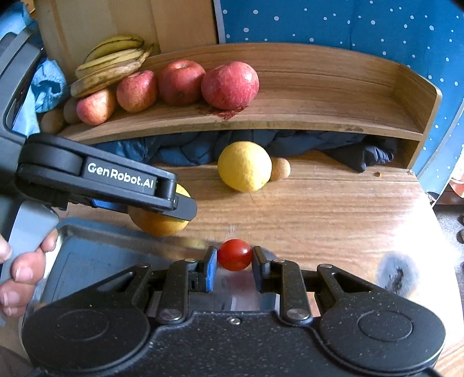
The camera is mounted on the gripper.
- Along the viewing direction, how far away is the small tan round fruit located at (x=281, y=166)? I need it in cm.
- about 24.1 cm
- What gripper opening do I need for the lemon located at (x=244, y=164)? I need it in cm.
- about 5.9 cm
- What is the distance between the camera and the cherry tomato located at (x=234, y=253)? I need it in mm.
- about 131 mm
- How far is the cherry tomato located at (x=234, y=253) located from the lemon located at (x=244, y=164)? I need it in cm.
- about 10.7 cm
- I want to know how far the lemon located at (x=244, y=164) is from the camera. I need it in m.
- about 0.213 m
